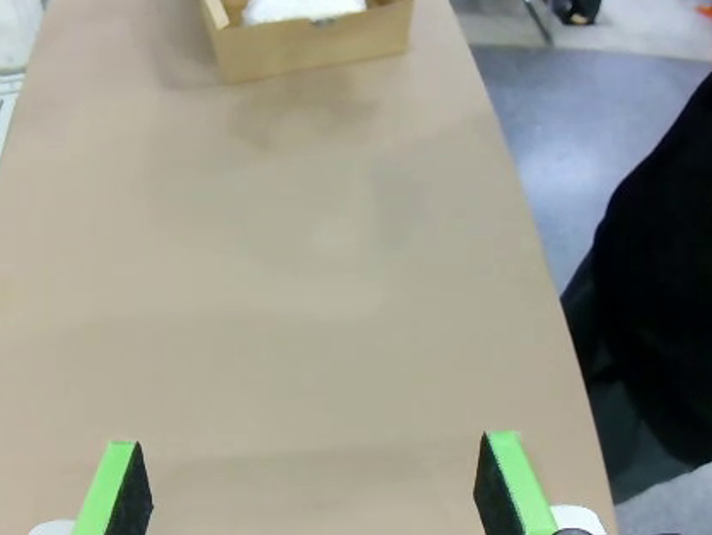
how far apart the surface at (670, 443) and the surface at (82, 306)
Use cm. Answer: 67.5 centimetres
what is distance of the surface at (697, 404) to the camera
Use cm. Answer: 59.6 centimetres
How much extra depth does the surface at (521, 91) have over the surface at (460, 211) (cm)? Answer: 143.4 centimetres
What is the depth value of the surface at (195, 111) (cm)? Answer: 70.1 centimetres
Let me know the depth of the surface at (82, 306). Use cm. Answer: 56.1 centimetres
